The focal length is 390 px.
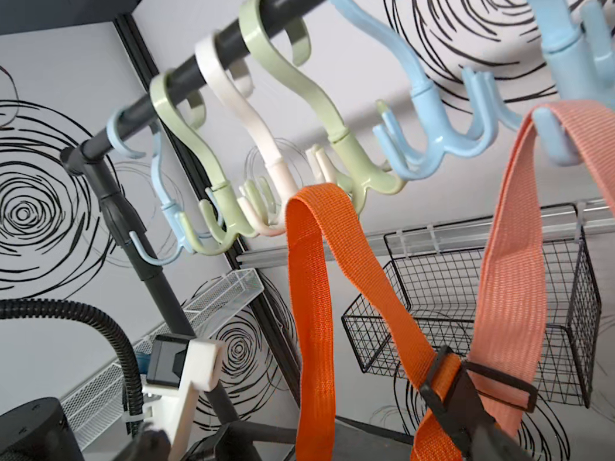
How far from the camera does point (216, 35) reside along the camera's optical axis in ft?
0.782

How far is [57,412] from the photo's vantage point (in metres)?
0.254

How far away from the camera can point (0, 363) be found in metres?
0.625

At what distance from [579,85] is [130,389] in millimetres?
312

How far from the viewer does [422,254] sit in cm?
58.4

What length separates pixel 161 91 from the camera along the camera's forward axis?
0.893ft

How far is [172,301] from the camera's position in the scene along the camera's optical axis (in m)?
0.452

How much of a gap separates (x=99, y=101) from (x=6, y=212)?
0.817 feet

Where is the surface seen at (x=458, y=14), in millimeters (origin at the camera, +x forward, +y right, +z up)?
(442, 175, 233)

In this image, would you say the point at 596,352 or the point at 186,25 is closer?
the point at 596,352

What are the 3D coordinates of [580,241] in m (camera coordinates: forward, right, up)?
(0.432, 0.311, -0.011)

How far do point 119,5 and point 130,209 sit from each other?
1.798 ft

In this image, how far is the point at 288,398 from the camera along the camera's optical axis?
3.278 feet

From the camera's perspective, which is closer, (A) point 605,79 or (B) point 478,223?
(A) point 605,79

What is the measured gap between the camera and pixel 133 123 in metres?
0.329

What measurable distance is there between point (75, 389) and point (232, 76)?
64.2cm

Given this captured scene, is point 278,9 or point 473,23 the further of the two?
point 473,23
